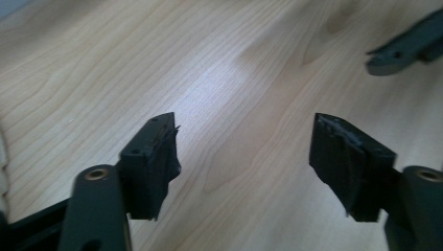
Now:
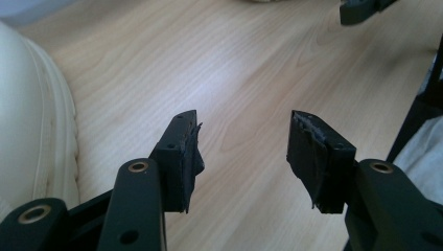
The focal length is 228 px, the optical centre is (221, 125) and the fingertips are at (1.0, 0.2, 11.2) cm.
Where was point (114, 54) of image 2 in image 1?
[61, 75]
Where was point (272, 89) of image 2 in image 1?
[271, 98]
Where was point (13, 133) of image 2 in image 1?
out of view
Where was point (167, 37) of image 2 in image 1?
[131, 45]
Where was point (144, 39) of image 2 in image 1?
[101, 51]
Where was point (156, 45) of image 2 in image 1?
[116, 57]
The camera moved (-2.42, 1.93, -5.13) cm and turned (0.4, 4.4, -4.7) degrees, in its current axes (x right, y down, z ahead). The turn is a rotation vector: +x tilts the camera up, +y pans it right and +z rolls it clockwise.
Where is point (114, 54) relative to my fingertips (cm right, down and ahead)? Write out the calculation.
Same point in image 1: (61, 75)
Lens distortion: small
Corrected for the turn = (61, 75) rotated by (-0.4, -4.4, 4.7) degrees = (39, 59)
Parallax in x = 39 - 114 = -75 px
Pixels from centre = 39 - 221 = -182 px
Depth = (focal length * move right - pixels from centre * move ahead) / parallax = (228 * (-2.42) - (-182) * (-5.13)) / (-75) = (-551.76 - 933.66) / (-75) = -1485.42 / (-75) = 19.8 cm
Right of the camera ~ -9.5 cm
Down from the camera ~ -6.2 cm
From the fingertips = (right, down, depth) - fingertips = (-9.5, -6.2, 19.8) - (1.0, 0.2, 11.2) = (-10.5, -6.4, 8.6) cm
Is that point where the fingertips would close? no
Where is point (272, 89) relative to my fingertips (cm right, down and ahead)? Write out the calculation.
Same point in image 1: (271, 98)
Lens distortion: small
Corrected for the turn = (271, 98) rotated by (-0.4, -4.4, 4.7) degrees = (255, 103)
Parallax in x = 255 - 272 = -17 px
Pixels from centre = 255 - 221 = 34 px
Depth = (focal length * move right - pixels from centre * move ahead) / parallax = (228 * (-2.42) - 34 * (-5.13)) / (-17) = (-551.76 - (-174.42)) / (-17) = -377.34 / (-17) = 22.2 cm
Right of the camera = (x - centre x) * depth / focal length = (272 - 221) * 22.2 / 228 = 5.0 cm
Down from the camera = (y - centre y) * depth / focal length = (89 - 125) * 22.2 / 228 = -3.5 cm
From the fingertips = (right, down, depth) - fingertips = (5.0, -3.5, 22.2) - (1.0, 0.2, 11.2) = (4.0, -3.7, 11.0) cm
Is that point where the fingertips would close? no
